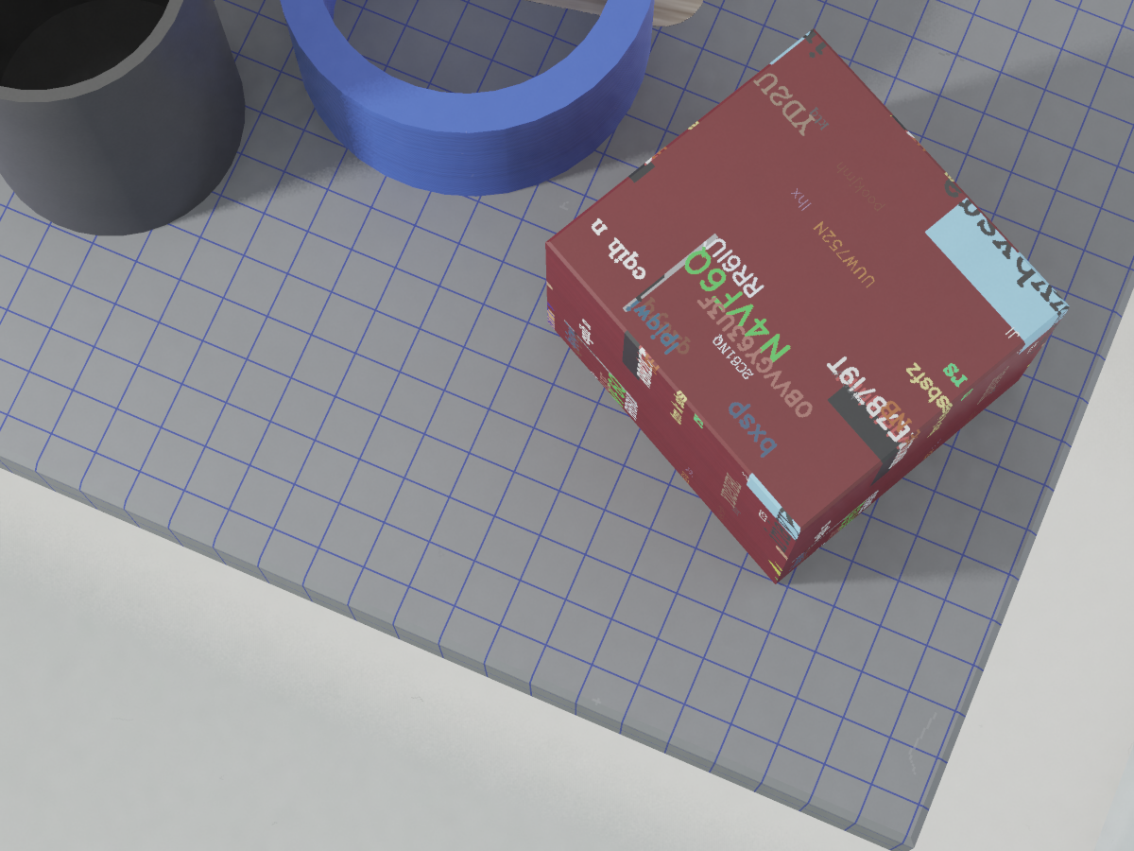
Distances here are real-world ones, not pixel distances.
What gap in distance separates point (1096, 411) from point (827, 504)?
2.828 ft

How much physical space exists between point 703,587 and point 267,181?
0.520 feet

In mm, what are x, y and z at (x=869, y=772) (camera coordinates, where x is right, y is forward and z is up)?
(76, 620, -87)

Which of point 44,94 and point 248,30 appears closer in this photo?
point 44,94

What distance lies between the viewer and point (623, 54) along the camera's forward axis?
0.61 m

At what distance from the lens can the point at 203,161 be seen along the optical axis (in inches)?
25.02

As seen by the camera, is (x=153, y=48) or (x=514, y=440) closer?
(x=153, y=48)

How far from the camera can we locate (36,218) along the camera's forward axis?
654mm

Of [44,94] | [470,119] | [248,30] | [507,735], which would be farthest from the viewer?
[507,735]

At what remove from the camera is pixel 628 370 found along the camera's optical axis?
0.60m

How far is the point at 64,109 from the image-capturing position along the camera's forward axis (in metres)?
0.56

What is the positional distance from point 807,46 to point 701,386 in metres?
0.09

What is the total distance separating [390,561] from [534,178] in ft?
0.35

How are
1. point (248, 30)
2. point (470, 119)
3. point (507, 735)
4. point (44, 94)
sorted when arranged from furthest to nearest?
point (507, 735) → point (248, 30) → point (470, 119) → point (44, 94)

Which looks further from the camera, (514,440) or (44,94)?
(514,440)

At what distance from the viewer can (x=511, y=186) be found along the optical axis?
652mm

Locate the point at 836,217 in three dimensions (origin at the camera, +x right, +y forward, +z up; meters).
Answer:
(0.064, 0.581, 0.049)

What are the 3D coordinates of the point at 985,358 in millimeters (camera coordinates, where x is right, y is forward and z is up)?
(97, 573, 15)

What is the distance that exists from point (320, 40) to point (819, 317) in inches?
5.70

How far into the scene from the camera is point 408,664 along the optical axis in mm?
1359

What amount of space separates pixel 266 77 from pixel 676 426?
0.514 ft

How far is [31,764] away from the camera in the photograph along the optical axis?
1.35m

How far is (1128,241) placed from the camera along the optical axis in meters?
0.65
